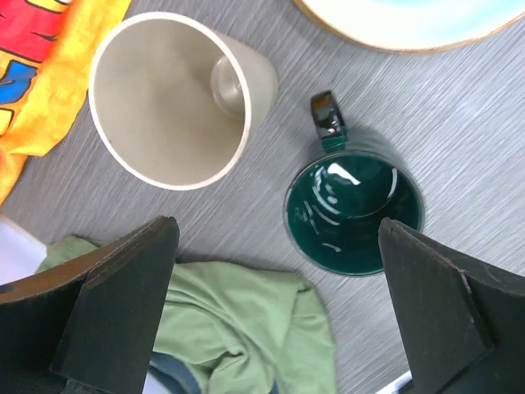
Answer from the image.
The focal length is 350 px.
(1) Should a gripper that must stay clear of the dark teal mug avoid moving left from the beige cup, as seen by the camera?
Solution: no
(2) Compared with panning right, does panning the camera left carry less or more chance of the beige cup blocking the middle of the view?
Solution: more
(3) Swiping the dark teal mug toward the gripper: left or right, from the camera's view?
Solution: left
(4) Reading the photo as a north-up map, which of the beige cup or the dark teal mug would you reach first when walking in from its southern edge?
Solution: the dark teal mug
